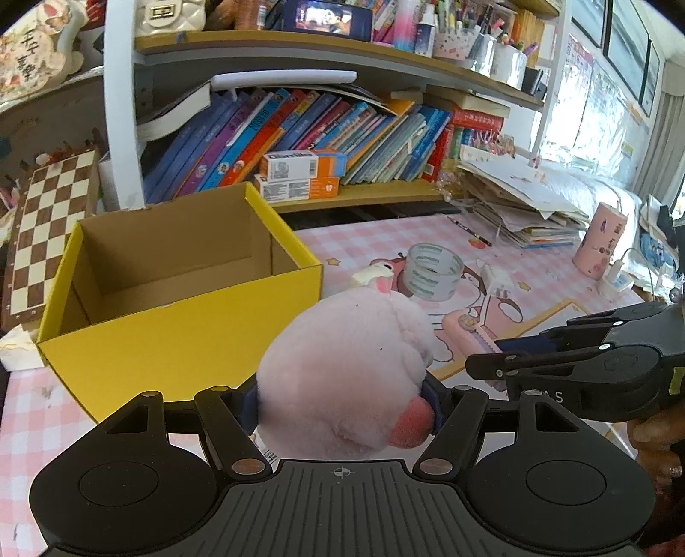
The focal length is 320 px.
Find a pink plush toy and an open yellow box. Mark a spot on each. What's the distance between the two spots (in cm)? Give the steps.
Pink plush toy: at (347, 373), depth ≈ 10.6 cm
Open yellow box: at (184, 343), depth ≈ 22.6 cm
Offset in the image plane ≈ 12.6 cm
Depth offset = 22.6 − 10.6 = 12.0 cm
Total distance = √(offset in the image plane² + depth offset²) = √(12.6² + 12.0²) = 17.4 cm
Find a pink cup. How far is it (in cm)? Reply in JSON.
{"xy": [600, 240], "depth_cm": 51.3}
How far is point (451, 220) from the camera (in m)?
0.647
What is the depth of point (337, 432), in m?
0.102
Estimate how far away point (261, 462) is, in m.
0.062
